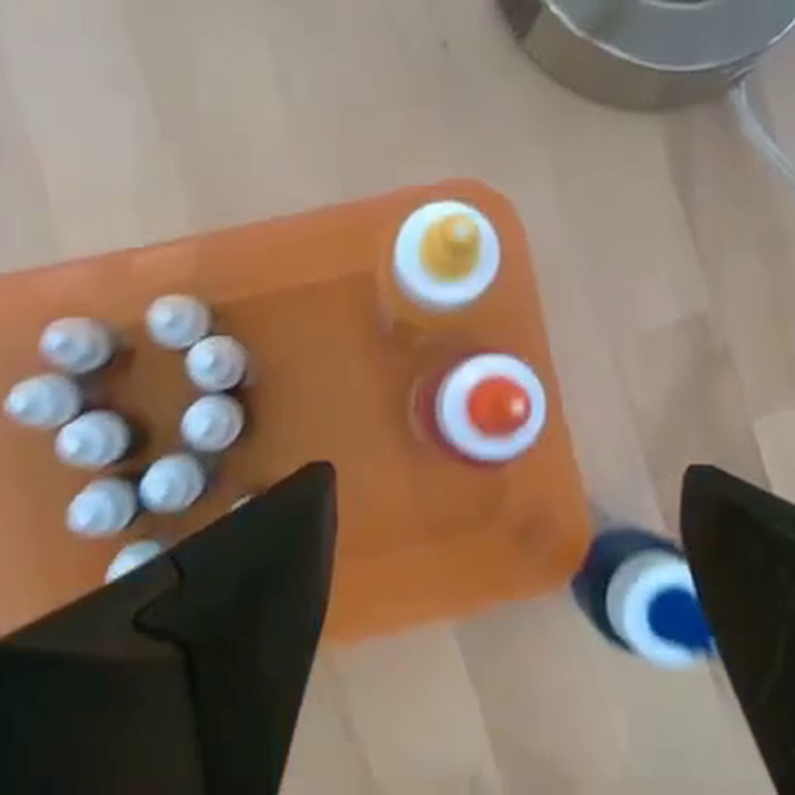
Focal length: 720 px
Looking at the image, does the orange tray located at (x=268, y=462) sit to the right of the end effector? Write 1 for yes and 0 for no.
0
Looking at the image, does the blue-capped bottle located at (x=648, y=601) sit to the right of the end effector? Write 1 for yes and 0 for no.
1
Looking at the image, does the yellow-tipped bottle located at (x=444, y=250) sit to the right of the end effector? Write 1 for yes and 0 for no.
0
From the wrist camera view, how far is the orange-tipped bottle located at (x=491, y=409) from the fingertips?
Roughly 6.9 centimetres
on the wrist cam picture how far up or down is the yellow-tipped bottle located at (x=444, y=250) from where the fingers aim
Up 2.8 centimetres
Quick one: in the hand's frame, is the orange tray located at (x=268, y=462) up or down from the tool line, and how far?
Down 6.2 centimetres
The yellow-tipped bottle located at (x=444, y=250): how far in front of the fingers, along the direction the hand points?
Roughly 8.5 centimetres
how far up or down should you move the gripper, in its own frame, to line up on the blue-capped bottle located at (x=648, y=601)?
Down 6.1 centimetres
